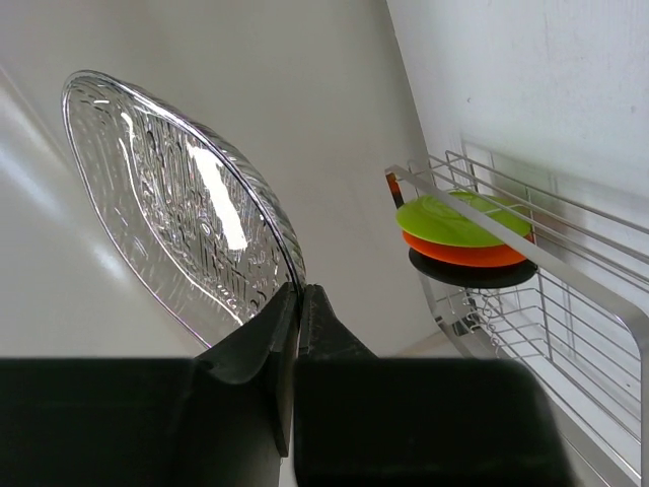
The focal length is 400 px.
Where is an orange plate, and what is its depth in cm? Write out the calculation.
Pixel: (499, 256)
Endpoints: (409, 245), (524, 260)
Size in the image = √((524 - 409)² + (260 - 245)²) = 116 px
Physical size ≈ 12.0 cm
Depth = focal length · physical size / size in the image = 400 · 12.0 / 116 = 41.4 cm
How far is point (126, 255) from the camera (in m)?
0.22
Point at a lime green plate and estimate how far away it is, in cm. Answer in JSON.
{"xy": [424, 217], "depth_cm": 44.5}
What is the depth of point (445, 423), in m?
0.03
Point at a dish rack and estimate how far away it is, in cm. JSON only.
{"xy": [566, 324], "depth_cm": 50.4}
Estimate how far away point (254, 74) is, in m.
0.60
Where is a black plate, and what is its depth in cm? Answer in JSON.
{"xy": [479, 278], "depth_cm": 43.3}
